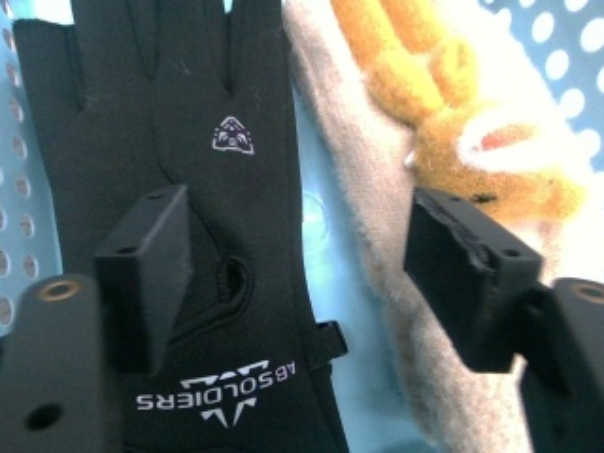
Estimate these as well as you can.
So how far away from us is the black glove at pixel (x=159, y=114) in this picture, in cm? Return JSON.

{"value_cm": 13.0}

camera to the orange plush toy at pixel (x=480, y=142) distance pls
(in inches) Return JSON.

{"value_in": 4.5}

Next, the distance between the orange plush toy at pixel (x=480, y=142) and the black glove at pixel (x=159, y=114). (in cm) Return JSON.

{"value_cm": 9.6}

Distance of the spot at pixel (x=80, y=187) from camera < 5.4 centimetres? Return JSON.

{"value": false}

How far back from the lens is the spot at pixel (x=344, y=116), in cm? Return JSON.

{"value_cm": 14.5}

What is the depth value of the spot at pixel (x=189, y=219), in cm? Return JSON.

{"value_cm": 12.3}

